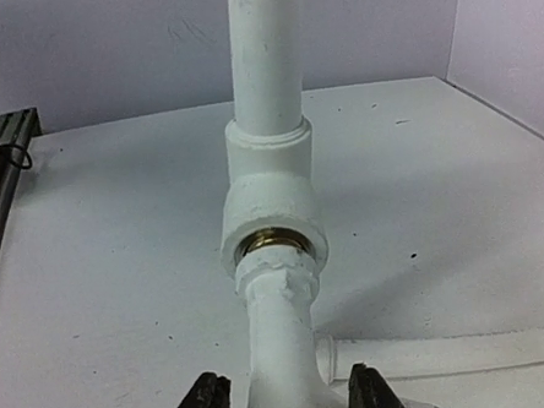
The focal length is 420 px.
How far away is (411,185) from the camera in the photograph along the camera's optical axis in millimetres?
443

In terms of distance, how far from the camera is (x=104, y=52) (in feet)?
1.80

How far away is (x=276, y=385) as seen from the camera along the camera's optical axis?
9.8 centimetres

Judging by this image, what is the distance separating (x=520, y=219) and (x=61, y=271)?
44.7 cm

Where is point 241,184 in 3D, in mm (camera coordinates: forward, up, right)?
(154, 7, -11)

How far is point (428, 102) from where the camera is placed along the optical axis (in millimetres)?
629

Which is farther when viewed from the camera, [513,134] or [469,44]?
[469,44]

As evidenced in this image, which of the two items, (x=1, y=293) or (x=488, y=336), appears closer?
(x=488, y=336)

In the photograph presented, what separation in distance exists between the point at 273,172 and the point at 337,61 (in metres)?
0.58

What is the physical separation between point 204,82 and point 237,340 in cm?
44.4

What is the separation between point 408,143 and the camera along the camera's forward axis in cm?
52.1

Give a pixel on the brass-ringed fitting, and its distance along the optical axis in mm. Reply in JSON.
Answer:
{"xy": [272, 238], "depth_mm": 138}

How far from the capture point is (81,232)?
384mm

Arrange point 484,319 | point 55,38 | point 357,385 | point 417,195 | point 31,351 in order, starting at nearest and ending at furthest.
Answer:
point 357,385, point 31,351, point 484,319, point 417,195, point 55,38

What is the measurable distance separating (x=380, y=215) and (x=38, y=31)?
51.2cm

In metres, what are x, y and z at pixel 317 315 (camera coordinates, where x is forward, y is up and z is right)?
(0.306, -0.083, 0.034)

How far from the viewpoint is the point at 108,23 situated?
0.53 meters

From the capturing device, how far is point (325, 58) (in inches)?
26.08
